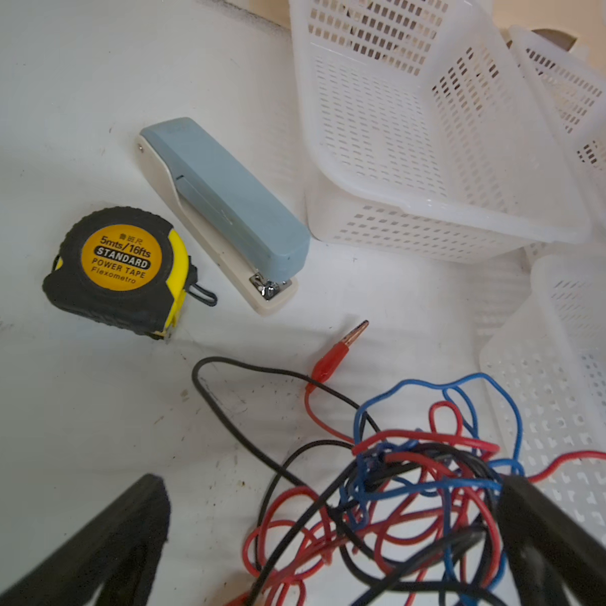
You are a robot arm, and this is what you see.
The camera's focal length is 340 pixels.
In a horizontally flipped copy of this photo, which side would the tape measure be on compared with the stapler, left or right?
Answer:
right
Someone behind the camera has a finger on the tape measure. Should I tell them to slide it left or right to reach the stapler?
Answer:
right
